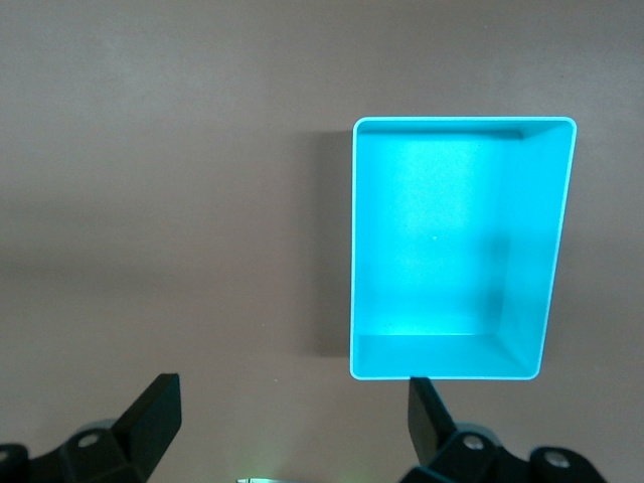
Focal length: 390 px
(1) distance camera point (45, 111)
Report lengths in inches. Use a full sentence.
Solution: Relative to the camera, point (45, 111) sits at a depth of 20.4 in.
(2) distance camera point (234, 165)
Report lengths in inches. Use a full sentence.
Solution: Relative to the camera, point (234, 165) sits at a depth of 20.9 in.
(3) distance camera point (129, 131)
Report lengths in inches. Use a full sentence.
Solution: Relative to the camera, point (129, 131) sits at a depth of 20.6 in.
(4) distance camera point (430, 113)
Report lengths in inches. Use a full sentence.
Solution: Relative to the camera, point (430, 113) sits at a depth of 20.1 in.
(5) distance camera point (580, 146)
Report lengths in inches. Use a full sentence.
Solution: Relative to the camera, point (580, 146) sits at a depth of 20.3 in.
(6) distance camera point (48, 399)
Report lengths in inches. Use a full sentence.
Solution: Relative to the camera, point (48, 399) sits at a depth of 24.8 in.
